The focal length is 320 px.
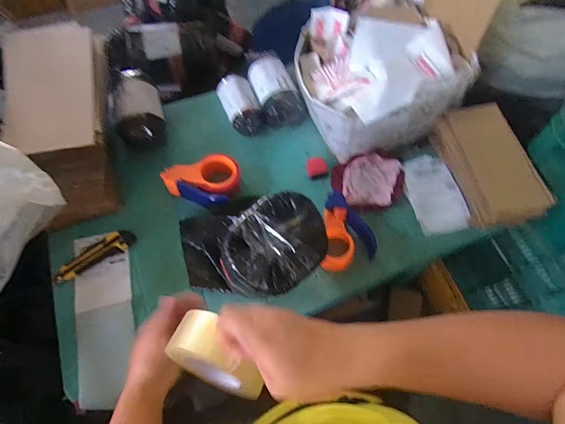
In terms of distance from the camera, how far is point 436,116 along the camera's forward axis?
70.9cm

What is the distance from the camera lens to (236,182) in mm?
700

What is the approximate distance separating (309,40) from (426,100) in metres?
0.304

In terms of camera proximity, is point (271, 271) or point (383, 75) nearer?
point (271, 271)

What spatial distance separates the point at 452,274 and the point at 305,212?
79.3cm

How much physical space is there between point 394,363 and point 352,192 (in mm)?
495

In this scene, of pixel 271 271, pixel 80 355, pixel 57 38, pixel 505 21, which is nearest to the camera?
pixel 271 271

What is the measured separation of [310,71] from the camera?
729 mm

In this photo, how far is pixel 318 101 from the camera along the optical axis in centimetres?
67.6

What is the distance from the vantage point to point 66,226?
2.187 ft

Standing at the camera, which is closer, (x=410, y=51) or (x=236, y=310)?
(x=236, y=310)

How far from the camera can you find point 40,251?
2.153 ft

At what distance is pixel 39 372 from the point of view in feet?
2.191

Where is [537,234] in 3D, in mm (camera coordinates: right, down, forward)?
(566, 51, 712)

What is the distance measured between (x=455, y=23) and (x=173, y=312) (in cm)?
81.5

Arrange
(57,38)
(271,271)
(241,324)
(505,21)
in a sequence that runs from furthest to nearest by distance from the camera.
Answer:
(505,21) → (57,38) → (271,271) → (241,324)

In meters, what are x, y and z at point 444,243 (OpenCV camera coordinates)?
(0.331, 0.065, 0.657)

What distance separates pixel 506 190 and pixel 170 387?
0.719 meters

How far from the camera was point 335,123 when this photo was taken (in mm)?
671

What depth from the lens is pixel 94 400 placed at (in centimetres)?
56.8

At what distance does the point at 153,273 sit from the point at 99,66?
0.467 meters

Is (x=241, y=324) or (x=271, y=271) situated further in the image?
(x=271, y=271)

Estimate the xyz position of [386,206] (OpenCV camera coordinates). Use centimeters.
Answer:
(22.2, -1.2, 68.8)
